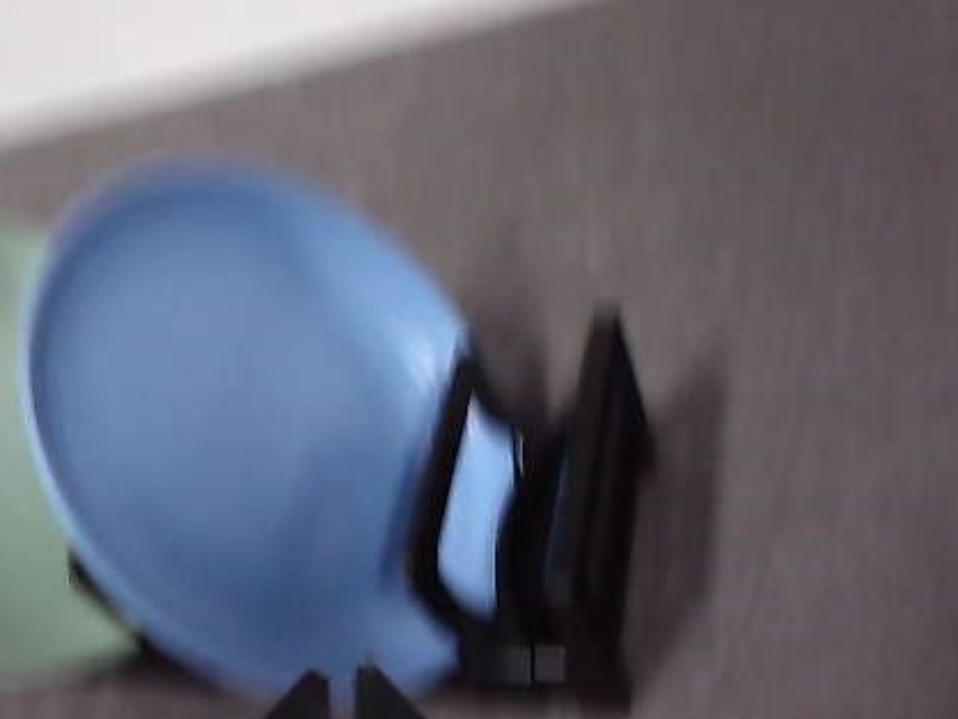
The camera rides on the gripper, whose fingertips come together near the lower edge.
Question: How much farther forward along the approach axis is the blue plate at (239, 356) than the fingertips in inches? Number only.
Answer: 10.5

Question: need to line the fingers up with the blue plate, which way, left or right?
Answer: left

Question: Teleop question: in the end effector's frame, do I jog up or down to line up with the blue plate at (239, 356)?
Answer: down

